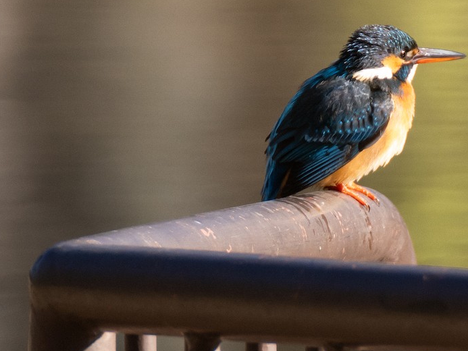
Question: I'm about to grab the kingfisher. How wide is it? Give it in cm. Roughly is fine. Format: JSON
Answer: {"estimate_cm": 6}

